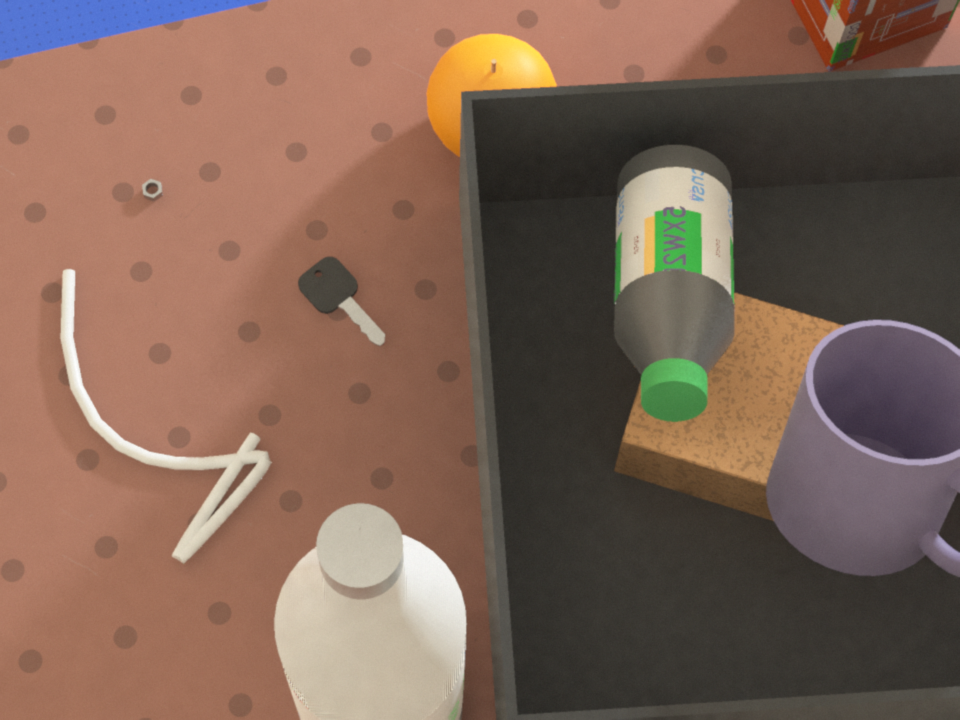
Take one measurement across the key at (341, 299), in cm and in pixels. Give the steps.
True size: about 5.6 cm
Opposite edges: (311, 267), (382, 344)
Size in pixels = sqrt((382 - 311)^2 + (344 - 267)^2) = 105 px
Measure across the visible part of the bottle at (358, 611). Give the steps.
True size: about 7.4 cm
Opposite edges: (276, 611), (464, 611)
Size in pixels = 464 - 276 = 188 px
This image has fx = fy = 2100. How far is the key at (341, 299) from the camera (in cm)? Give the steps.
Distance from the camera = focal length * true size / size in pixels = 2100 * 5.6 / 105 = 112.0 cm
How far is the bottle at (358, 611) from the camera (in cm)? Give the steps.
Distance from the camera = focal length * true size / size in pixels = 2100 * 7.4 / 188 = 82.7 cm
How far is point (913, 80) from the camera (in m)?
1.001
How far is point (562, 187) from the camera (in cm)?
108.7
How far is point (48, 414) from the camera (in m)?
1.057
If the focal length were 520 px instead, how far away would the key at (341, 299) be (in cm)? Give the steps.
Distance from the camera = focal length * true size / size in pixels = 520 * 5.6 / 105 = 27.7 cm
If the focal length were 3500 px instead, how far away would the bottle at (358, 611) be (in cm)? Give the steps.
Distance from the camera = focal length * true size / size in pixels = 3500 * 7.4 / 188 = 137.8 cm
